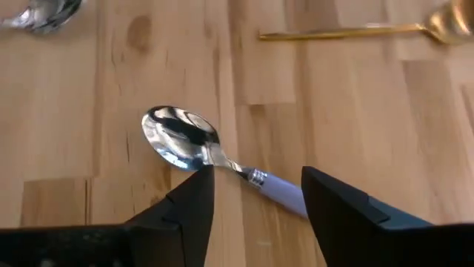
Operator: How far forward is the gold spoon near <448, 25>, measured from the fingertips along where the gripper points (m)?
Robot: 0.112 m
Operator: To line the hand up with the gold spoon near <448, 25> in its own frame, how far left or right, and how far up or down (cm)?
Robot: 15.4 cm right, then 7.0 cm up
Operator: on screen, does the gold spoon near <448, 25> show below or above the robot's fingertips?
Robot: above
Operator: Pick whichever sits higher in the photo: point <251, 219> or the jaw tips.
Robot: the jaw tips
